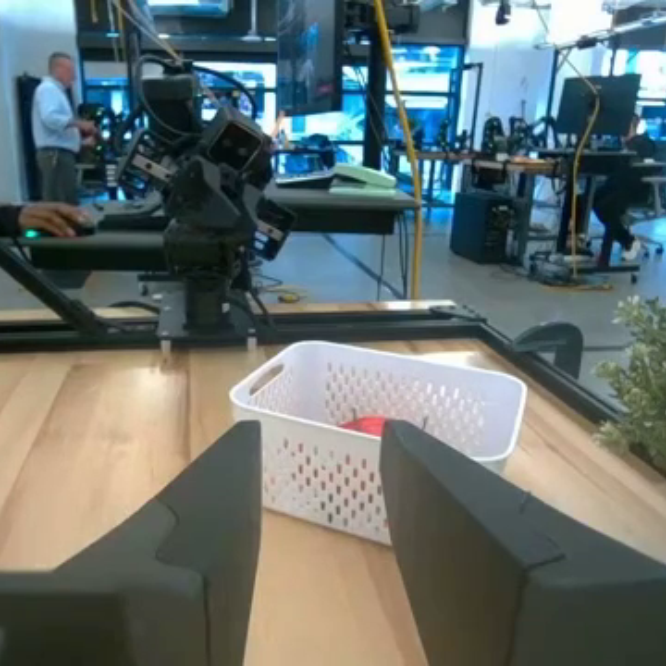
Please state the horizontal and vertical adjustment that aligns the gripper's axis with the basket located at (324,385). right 3.6cm, down 17.4cm
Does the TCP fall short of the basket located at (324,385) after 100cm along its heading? no
